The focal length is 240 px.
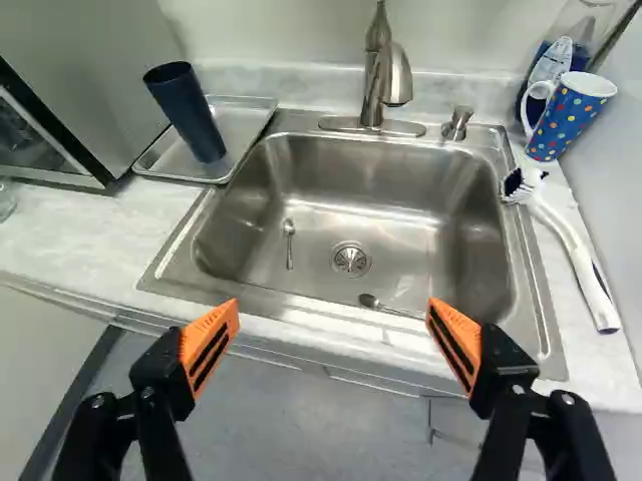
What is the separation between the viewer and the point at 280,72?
0.602 m

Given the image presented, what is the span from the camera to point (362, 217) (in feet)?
2.305

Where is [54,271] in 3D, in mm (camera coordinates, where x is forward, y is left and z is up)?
(410, 484, -37)

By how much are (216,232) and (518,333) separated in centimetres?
52.8

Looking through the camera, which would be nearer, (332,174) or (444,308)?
(444,308)

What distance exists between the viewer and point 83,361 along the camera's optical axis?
108.2 cm

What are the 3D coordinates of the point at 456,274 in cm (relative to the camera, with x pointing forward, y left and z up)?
(53.3, -28.4, -5.3)

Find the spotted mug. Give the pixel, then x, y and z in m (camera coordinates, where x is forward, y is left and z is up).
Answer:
(574,111), at (0.398, -0.423, 0.240)

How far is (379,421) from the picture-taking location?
3.207ft

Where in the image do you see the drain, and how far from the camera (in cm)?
[350, 260], 64.7 cm

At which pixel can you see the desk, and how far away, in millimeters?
[69,234], 452 millimeters

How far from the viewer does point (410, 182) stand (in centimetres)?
62.4

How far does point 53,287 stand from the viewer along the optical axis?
39.8cm

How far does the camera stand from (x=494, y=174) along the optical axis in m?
0.487

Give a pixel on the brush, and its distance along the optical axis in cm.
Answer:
[570,242], 37.8 cm

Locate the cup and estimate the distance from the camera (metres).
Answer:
(187,109), 0.441 metres

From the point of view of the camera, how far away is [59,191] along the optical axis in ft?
1.709

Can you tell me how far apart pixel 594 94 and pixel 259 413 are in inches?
53.18

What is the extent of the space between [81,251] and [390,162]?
2.181 feet

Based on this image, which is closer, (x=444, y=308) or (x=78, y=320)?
(x=444, y=308)

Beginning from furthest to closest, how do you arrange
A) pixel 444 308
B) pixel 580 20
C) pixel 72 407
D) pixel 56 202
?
1. pixel 72 407
2. pixel 56 202
3. pixel 580 20
4. pixel 444 308

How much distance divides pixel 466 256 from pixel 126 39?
31.85 inches
